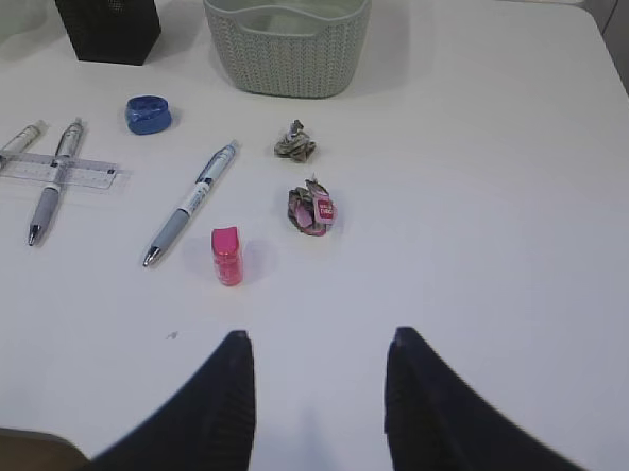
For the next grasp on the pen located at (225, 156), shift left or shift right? left
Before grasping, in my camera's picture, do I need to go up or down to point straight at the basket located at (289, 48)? up
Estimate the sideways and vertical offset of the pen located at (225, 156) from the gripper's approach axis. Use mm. 75 left, 56 down
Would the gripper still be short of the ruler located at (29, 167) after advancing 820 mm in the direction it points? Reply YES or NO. NO
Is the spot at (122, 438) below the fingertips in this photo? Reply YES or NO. YES
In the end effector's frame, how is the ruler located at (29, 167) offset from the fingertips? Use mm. 241 left, 61 down, 341 forward
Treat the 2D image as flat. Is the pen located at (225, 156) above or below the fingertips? above
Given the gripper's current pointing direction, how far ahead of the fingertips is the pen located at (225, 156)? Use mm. 354
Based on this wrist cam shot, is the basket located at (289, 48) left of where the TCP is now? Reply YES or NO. YES
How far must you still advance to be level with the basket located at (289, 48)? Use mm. 401
